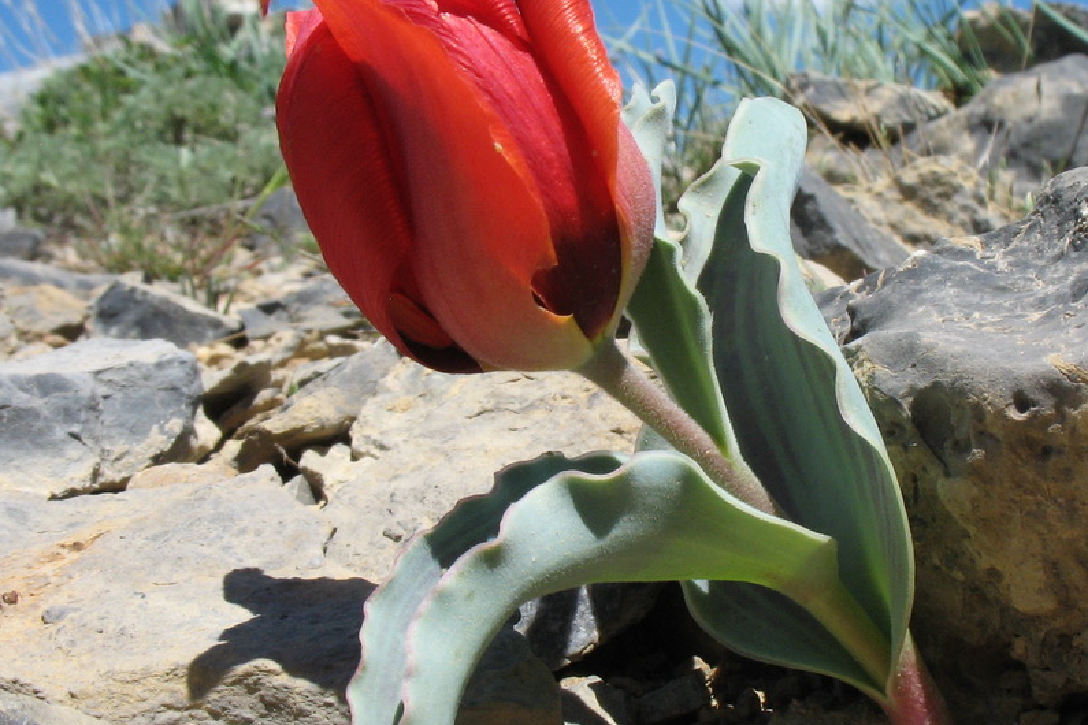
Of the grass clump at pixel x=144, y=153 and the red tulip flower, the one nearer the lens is the red tulip flower.
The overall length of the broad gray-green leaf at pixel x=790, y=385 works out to 0.101 m.
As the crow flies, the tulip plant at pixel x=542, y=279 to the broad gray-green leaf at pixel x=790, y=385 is 0.063 m.
